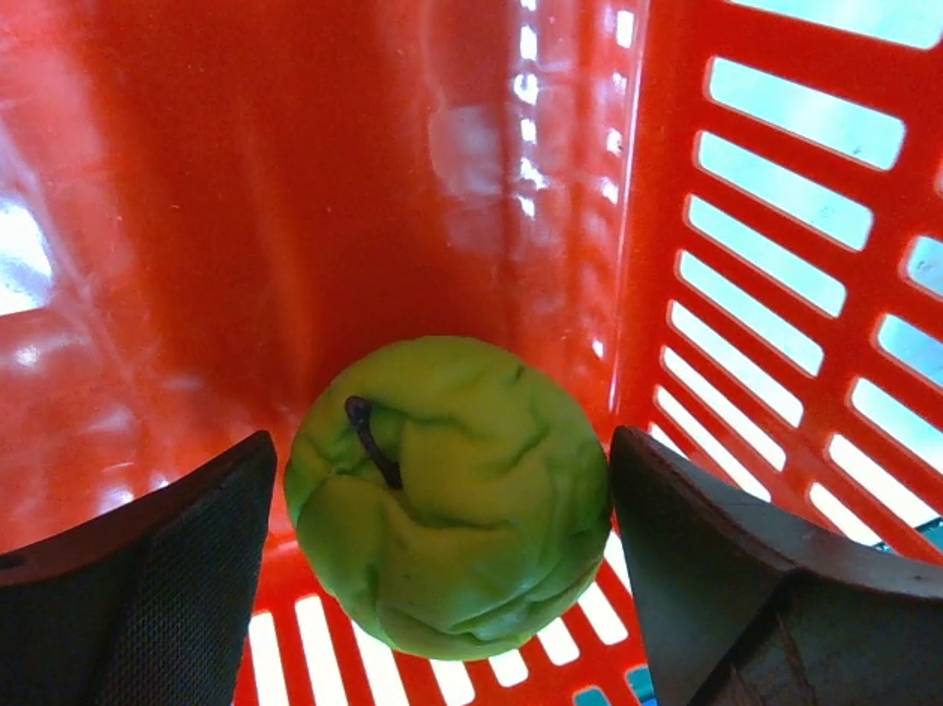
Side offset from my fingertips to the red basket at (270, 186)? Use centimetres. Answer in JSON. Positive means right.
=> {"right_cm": -3.5}
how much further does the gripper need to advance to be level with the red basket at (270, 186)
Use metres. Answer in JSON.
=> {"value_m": 0.026}
